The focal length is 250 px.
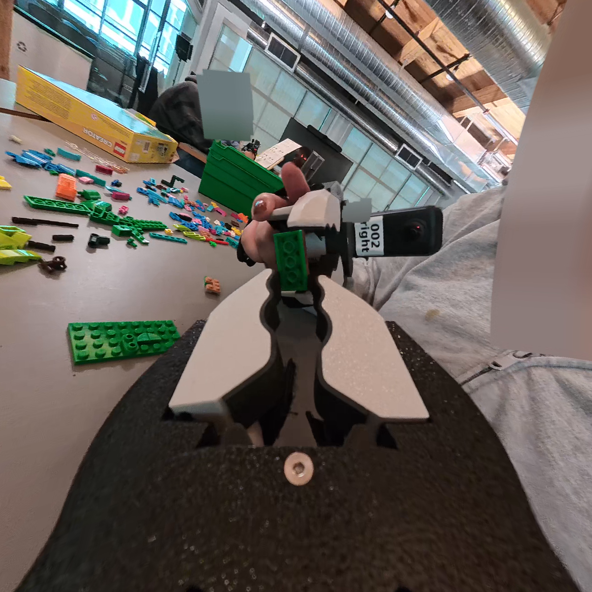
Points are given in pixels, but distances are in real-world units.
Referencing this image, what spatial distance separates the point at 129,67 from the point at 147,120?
509.8 cm

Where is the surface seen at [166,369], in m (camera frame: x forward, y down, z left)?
(0.074, 0.022, 0.038)

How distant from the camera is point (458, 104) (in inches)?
157.96

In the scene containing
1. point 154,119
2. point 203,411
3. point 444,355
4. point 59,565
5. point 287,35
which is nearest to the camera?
point 59,565

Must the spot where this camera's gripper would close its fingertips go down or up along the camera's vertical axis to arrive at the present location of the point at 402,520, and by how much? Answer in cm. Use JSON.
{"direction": "down", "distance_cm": 4.9}

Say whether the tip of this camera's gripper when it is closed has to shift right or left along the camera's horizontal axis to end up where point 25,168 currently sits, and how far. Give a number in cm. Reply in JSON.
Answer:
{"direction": "left", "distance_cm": 30.9}

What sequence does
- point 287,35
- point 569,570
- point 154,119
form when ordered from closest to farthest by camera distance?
point 569,570, point 154,119, point 287,35

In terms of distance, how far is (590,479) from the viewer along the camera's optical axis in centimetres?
12.6

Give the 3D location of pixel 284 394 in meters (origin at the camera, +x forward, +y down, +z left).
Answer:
(0.208, 0.083, 0.010)

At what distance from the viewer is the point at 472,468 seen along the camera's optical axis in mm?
53

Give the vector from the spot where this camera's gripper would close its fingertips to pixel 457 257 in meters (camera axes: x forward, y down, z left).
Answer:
(0.124, -0.031, -0.173)

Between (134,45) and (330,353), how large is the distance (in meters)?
6.32

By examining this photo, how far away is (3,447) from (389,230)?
0.932 ft

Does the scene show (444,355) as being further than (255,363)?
Yes

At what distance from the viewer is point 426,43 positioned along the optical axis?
3.51 metres

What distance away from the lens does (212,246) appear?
38.7cm

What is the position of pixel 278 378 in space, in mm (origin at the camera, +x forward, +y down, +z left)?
(80, 27, 6)

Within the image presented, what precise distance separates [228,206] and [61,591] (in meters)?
0.69

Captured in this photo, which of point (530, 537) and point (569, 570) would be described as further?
point (569, 570)

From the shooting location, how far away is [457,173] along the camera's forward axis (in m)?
4.67

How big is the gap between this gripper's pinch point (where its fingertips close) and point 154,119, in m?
2.22

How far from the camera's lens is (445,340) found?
0.21 metres

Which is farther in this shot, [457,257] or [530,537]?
[457,257]

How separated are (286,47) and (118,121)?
610.8cm

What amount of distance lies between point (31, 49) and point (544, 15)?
5.45m

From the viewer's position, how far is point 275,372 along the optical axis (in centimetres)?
7.7

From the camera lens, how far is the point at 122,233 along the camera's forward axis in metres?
0.27
